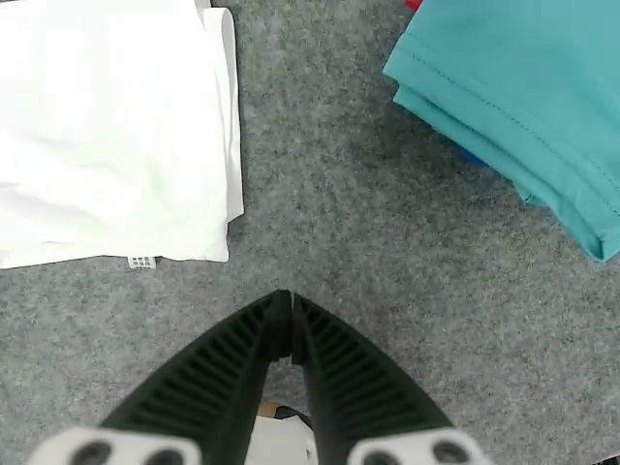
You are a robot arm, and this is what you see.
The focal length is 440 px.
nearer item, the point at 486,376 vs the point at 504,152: the point at 504,152
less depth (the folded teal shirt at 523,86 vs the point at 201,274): the folded teal shirt at 523,86
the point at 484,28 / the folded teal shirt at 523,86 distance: 3 cm
